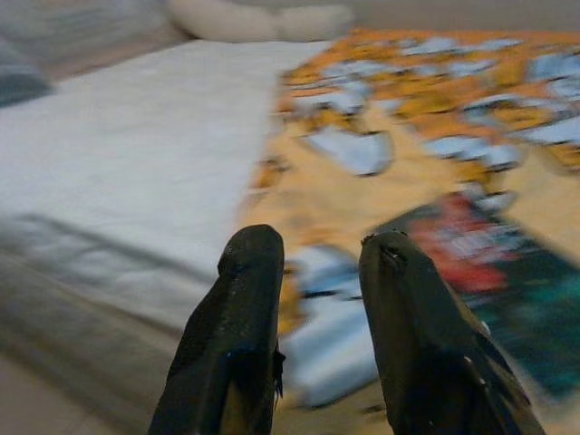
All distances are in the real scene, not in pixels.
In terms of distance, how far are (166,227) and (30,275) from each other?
0.257m

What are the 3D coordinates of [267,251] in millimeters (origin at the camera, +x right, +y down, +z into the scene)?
(-6, 8, 87)

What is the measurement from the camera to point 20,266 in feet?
1.806

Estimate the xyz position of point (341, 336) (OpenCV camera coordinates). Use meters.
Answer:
(0.038, 0.092, 0.289)

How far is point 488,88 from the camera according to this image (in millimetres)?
725

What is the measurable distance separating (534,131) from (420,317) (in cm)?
60.4

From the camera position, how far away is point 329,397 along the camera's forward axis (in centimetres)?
28.4

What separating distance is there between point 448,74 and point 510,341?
2.266 feet

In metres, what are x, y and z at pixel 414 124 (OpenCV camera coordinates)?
(0.198, -0.154, 0.596)

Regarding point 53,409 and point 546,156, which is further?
point 53,409

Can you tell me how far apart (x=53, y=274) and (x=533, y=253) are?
0.587 meters

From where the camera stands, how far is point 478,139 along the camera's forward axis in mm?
539

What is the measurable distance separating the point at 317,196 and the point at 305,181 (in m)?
0.024

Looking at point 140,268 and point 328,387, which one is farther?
point 140,268

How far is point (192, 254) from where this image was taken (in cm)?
41.5

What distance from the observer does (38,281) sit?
54.2 cm

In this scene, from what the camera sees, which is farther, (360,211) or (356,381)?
(360,211)

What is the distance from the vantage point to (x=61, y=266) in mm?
501

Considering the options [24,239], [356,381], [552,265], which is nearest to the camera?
[356,381]

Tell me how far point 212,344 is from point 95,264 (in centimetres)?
47.6

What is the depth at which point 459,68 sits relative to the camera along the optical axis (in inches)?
32.74

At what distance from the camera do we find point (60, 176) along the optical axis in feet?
1.965

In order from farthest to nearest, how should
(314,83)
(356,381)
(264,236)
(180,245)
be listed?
1. (314,83)
2. (180,245)
3. (356,381)
4. (264,236)
